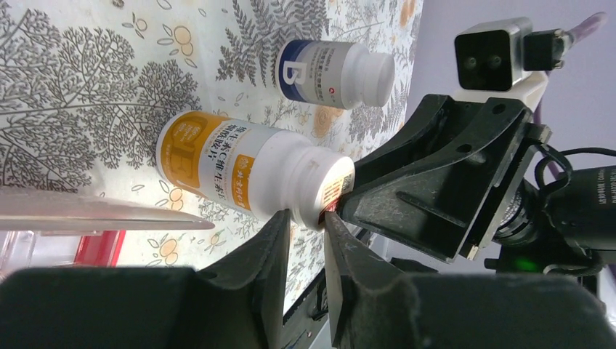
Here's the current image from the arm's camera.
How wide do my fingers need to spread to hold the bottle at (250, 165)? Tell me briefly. 4.6 centimeters wide.
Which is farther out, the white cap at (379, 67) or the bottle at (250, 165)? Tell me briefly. Looks like the white cap.
